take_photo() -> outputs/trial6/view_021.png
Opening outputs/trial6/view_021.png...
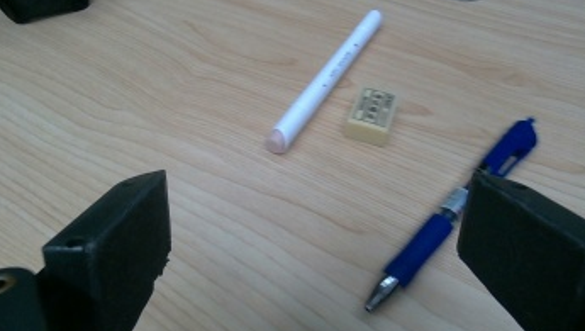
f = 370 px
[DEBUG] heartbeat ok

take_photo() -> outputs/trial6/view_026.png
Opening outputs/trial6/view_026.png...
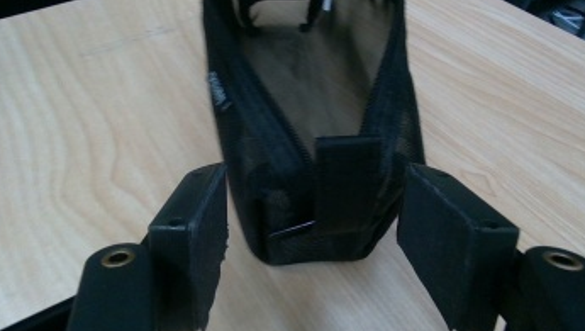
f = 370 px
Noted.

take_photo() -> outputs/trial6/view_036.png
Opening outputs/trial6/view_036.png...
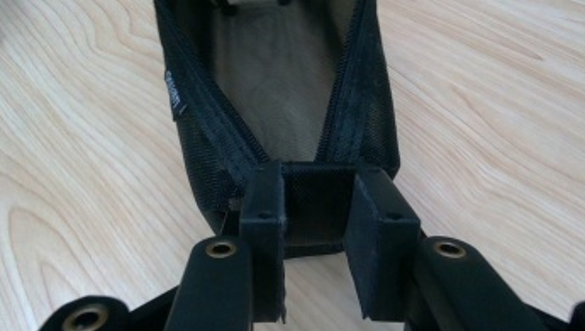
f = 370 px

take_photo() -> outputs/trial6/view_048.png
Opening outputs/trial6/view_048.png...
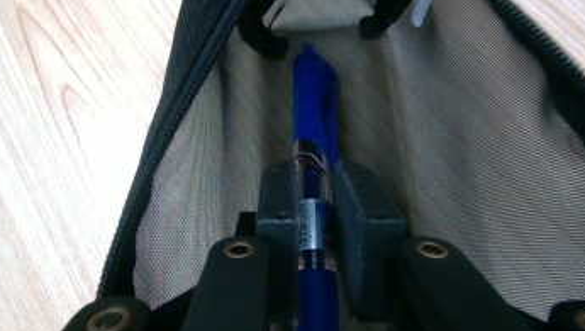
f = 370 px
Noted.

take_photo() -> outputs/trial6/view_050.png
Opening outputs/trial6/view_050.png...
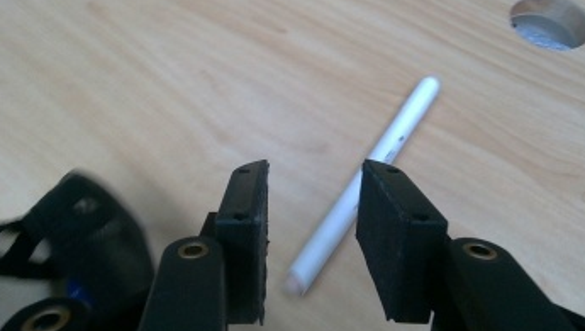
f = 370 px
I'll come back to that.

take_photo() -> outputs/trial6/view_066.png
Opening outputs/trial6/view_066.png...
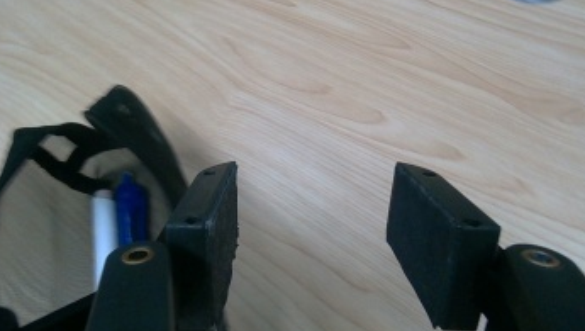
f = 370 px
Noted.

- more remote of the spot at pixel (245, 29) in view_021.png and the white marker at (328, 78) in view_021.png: the spot at pixel (245, 29) in view_021.png
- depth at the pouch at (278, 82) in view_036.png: 22.2 cm
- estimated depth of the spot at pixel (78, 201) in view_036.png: 18.2 cm
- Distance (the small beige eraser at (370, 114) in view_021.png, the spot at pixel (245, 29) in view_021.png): 12.8 cm
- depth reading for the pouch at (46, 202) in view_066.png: 22.3 cm
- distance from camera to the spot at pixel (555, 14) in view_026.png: 143.4 cm
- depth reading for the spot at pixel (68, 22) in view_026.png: 28.3 cm
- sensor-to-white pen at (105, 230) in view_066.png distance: 19.5 cm
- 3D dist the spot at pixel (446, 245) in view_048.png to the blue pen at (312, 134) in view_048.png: 5.5 cm
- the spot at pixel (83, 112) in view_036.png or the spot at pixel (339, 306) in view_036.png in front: the spot at pixel (339, 306) in view_036.png
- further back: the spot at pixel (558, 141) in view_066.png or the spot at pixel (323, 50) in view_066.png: the spot at pixel (323, 50) in view_066.png
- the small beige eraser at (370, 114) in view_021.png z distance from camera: 20.1 cm
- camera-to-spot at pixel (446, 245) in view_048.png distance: 7.4 cm
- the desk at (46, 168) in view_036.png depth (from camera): 19.4 cm
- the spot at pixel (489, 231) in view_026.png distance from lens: 7.1 cm
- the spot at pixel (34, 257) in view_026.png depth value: 16.0 cm
